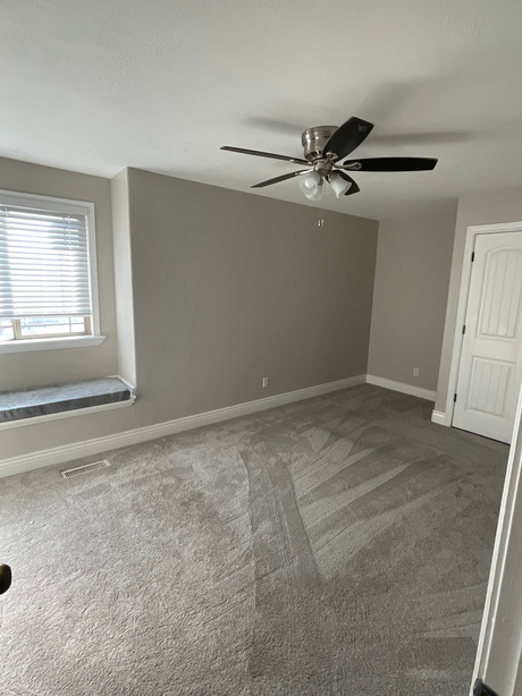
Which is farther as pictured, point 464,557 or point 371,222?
point 371,222

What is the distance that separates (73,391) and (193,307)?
4.29 ft

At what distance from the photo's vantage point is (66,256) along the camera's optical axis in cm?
313

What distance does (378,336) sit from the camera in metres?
5.19

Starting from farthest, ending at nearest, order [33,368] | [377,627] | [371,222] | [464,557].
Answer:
[371,222] > [33,368] > [464,557] > [377,627]

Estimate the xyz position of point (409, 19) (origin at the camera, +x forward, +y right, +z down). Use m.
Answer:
(1.18, 0.51, -1.14)

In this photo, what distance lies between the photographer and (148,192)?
9.87ft

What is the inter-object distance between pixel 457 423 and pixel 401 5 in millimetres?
3645

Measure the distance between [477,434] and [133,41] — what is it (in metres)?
4.12

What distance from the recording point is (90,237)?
320 cm

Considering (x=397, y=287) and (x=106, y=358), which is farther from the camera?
(x=397, y=287)

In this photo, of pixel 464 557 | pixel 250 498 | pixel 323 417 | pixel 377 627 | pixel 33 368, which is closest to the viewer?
pixel 377 627

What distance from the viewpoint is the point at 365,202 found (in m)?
3.82

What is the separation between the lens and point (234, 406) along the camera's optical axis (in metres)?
3.95

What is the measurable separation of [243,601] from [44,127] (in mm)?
2928

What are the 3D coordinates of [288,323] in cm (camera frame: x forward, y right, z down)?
(426, 34, -31)

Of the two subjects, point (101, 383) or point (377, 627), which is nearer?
point (377, 627)

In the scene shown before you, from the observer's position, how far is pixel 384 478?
2785mm

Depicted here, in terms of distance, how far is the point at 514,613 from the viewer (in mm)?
524

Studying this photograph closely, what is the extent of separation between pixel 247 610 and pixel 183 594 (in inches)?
13.1

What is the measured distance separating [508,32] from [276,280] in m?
2.91

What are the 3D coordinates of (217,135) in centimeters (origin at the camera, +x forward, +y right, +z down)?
(218, -28, -136)

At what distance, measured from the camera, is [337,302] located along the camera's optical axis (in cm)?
472
